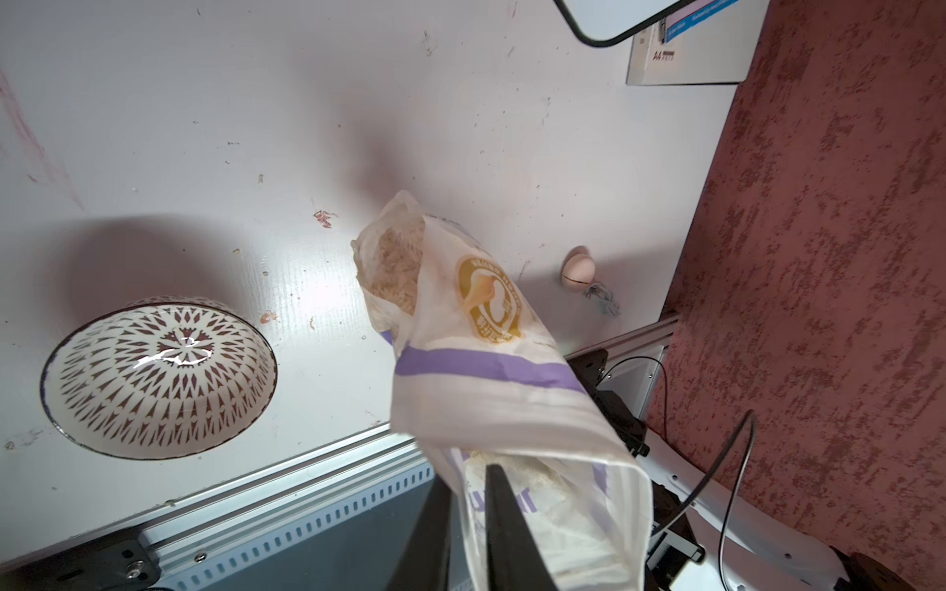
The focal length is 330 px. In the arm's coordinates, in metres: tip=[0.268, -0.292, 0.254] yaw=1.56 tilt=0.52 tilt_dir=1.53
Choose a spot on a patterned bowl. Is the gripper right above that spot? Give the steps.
Patterned bowl: pixel (159, 380)
Spot straight below the gripper: (327, 234)
Error right in the picture ≈ -0.135 m
Error up in the picture ≈ -0.078 m
Picture right, in the arm's axes = (cos(yaw), sin(yaw)) = (cos(1.56), sin(1.56)) = (0.011, 1.000)
Picture up, in the arm's axes = (-sin(yaw), cos(yaw)) = (-1.000, 0.011)
Move = error right × picture right + error up × picture up = -0.135 × (0.011, 1.000) + (-0.078) × (-1.000, 0.011) = (0.077, -0.136) m
Goal = tip + move = (0.268, -0.292) + (0.077, -0.136) = (0.345, -0.428) m
Distance to move = √(0.077² + (-0.136)²) = 0.156 m
Lined up (within 0.02 m)? 0.156 ≥ 0.02, so no
